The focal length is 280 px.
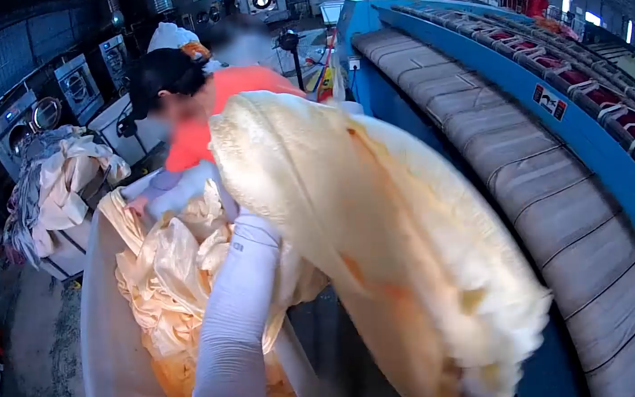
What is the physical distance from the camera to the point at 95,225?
971mm

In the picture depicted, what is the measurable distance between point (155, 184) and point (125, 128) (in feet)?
1.38

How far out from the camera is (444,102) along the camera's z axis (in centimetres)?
94.9

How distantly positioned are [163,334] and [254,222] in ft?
3.07

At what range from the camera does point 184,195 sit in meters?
1.19

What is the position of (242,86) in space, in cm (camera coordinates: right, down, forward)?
(-21.4, -32.2, 71.9)

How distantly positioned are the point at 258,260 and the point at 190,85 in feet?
1.95

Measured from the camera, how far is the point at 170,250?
958 mm

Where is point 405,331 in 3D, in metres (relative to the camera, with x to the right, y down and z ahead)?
(0.114, 0.174, 0.316)

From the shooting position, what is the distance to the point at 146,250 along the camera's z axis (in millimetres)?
989

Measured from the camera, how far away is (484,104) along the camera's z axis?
86.1 centimetres

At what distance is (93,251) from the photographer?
0.89 metres

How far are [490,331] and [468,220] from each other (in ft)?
0.60

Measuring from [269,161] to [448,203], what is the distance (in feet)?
0.65

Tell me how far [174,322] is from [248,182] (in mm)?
910

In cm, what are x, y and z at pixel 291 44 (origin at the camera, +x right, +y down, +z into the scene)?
(-20.2, -115.5, 182.0)

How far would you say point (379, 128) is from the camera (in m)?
0.36

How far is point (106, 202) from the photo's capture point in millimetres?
1055
